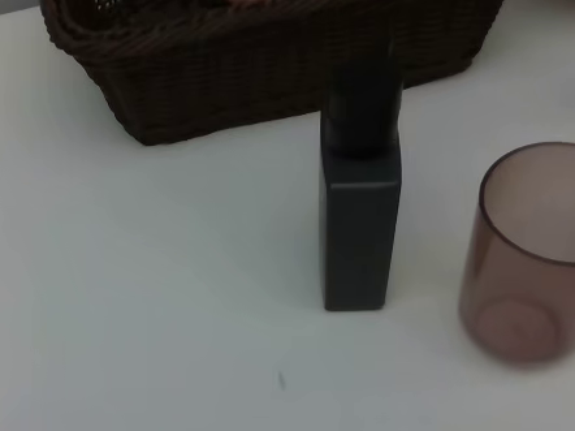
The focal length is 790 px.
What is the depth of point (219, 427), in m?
0.41
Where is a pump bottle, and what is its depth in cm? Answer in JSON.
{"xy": [359, 208], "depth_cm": 36.2}
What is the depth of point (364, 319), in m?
0.43
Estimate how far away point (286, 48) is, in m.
0.47
